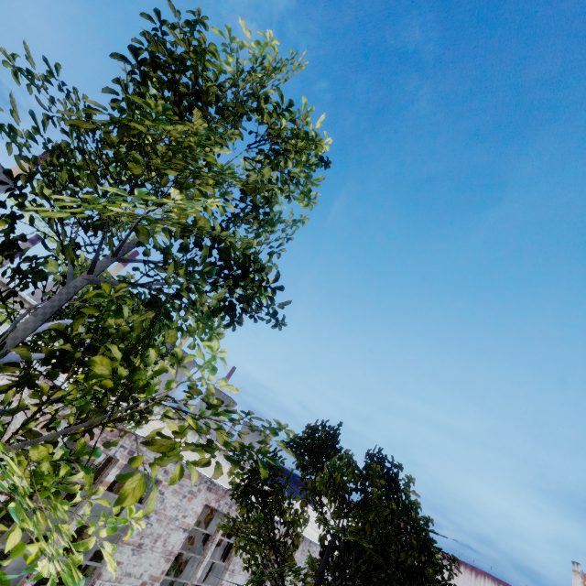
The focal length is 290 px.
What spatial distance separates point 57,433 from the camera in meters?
2.30

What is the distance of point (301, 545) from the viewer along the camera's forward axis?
57.9ft

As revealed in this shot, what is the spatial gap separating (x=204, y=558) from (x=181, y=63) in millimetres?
15491

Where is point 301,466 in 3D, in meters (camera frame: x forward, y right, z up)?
(9.91, 0.29, -5.87)

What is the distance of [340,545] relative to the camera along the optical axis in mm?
8117

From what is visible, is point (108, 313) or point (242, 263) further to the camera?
point (242, 263)

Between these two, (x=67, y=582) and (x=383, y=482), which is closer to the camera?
(x=67, y=582)

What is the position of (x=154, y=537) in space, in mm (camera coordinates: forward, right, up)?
(9516, -4505, -7954)

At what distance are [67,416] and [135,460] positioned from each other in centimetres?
144

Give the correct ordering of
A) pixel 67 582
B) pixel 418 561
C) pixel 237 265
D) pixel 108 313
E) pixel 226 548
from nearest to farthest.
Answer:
pixel 67 582
pixel 108 313
pixel 237 265
pixel 418 561
pixel 226 548

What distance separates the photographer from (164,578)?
1009cm

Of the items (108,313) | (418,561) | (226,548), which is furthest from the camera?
(226,548)

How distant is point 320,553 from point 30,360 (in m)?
21.9

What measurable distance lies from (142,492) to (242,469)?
6.87 m

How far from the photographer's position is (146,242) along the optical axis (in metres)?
3.81

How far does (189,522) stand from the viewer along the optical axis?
1061 centimetres

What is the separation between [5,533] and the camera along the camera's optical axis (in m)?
10.9

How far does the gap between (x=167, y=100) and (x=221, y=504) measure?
1368 centimetres

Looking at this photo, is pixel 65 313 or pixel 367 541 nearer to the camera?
pixel 65 313

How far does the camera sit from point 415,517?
7.22m

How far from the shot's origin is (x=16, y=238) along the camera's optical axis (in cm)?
415

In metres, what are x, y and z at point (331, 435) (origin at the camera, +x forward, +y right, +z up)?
(9.77, 1.30, -4.75)

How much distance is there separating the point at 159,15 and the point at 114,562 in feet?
20.6
